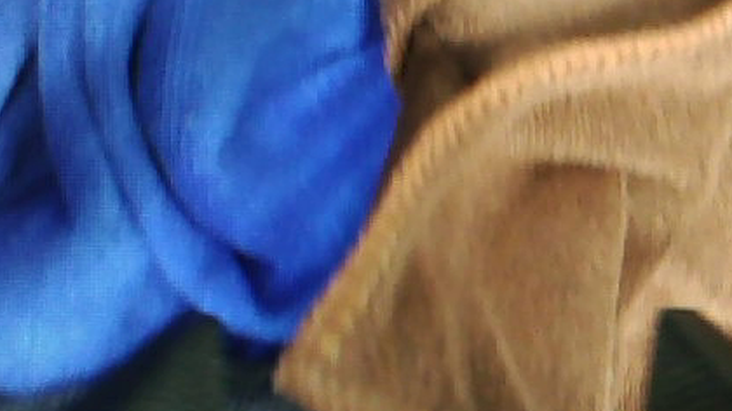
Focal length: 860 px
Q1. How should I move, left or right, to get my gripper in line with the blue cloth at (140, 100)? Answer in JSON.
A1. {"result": "left"}

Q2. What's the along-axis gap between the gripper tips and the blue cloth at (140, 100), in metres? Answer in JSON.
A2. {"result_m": 0.034}

